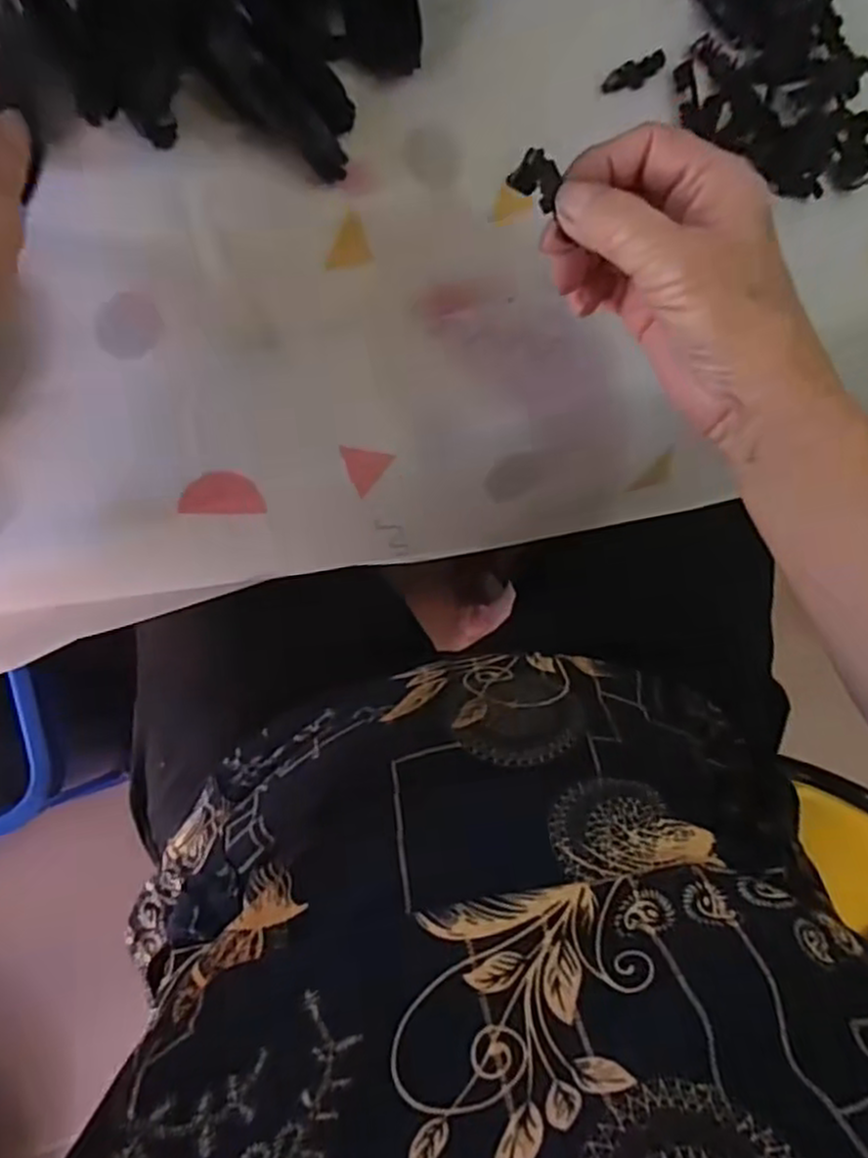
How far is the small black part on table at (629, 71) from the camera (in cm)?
38.9
